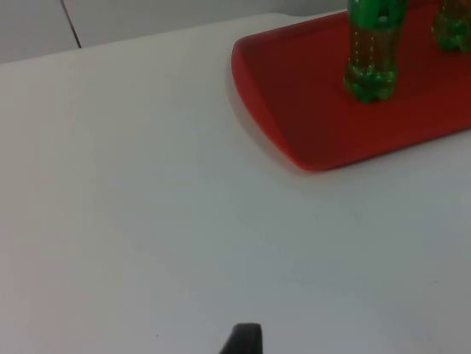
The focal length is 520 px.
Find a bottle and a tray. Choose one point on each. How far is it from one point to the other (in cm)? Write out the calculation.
Bottle: at (376, 20), depth ≈ 51.8 cm
Tray: at (287, 68), depth ≈ 65.1 cm
Gap across the image ≈ 8.6 cm
Depth gap = 65.1 - 51.8 = 13.3 cm
Distance = √(gap across the image² + depth gap²) = √(8.6² + 13.3²) = 15.8 cm
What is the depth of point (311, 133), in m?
0.575
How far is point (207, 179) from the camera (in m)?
0.543
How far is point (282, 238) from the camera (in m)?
0.491
